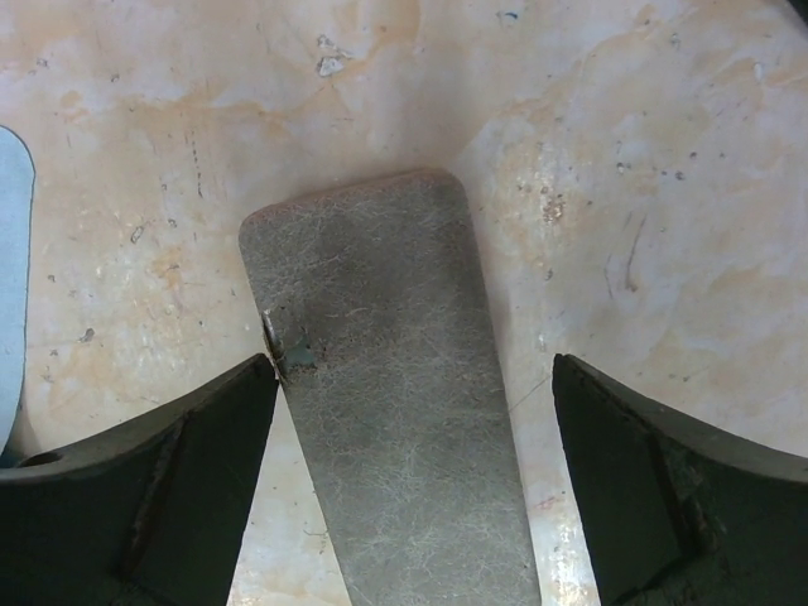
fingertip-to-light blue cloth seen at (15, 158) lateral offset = left 5.1 inches
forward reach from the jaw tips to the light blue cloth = 2.2 inches
